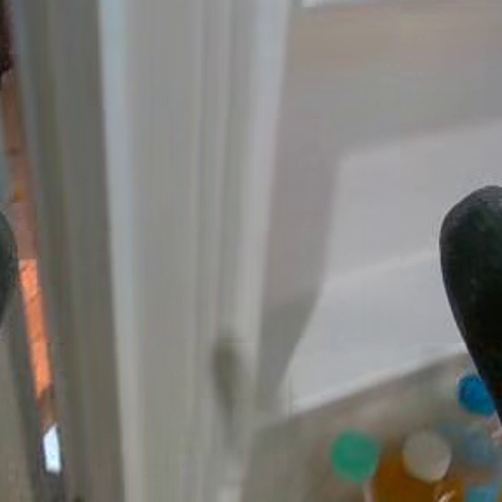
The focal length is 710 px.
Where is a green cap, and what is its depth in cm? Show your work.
Location: (354, 448)
Edges: (348, 480), (360, 432)
Size in the image = sqrt((360 - 348)**2 + (480 - 432)**2) = 49 px
Actual size ~ 3.0 cm
Depth = focal length * actual size / size in the image = 710 * 3.0 / 49 = 43.5 cm
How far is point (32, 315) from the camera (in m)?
0.344
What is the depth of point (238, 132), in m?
0.226
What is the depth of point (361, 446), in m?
0.439
